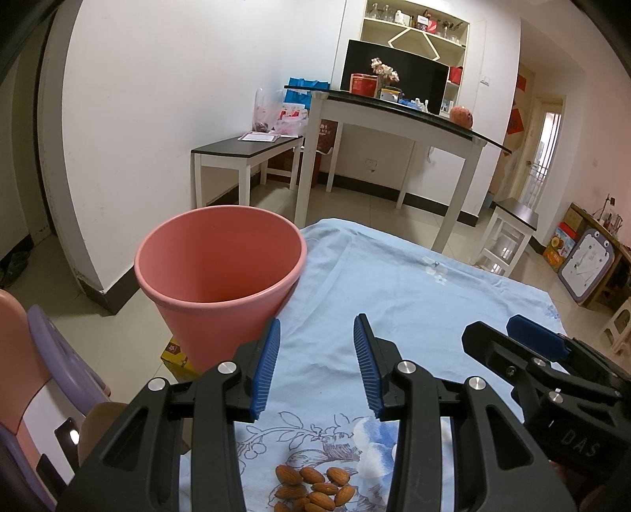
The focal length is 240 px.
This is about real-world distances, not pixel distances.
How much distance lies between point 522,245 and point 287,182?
5.891 feet

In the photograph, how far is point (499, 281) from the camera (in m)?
0.364

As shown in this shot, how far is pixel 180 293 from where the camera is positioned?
1.119 feet

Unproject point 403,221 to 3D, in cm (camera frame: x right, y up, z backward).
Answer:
(65.1, 28.9, -173.0)

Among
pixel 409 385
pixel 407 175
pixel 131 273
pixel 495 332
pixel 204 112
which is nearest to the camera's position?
pixel 409 385

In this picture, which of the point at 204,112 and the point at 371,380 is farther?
the point at 204,112

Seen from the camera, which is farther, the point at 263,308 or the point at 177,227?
the point at 177,227

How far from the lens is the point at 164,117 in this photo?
0.685 m

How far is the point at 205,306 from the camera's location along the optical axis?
19.9 centimetres

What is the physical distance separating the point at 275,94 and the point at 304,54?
1.499ft

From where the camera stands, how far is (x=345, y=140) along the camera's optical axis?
180.6 centimetres

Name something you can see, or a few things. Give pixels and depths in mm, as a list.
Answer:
- pink bin (219, 272): 397 mm
- blue flowered cloth (414, 299): 312 mm
- low dark bench (245, 148): 1037 mm
- tall white table (394, 130): 721 mm
- white stool (509, 232): 1795 mm

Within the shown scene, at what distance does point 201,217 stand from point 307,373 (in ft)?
0.941

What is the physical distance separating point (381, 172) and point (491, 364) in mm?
2032

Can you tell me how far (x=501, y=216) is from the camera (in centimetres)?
113.7

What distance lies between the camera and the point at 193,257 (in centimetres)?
36.1

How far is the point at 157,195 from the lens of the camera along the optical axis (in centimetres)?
81.7

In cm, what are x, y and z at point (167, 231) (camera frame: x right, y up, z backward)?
(-22.0, 4.2, -31.0)
